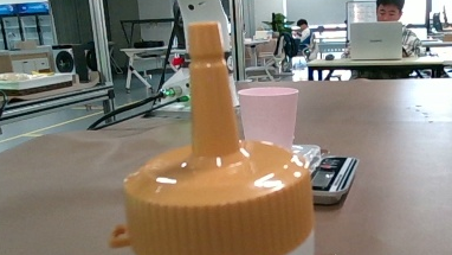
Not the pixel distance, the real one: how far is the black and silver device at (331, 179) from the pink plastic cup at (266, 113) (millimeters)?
~111 mm.

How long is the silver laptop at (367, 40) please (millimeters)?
~304 mm.

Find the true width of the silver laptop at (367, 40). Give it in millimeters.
~213 mm.

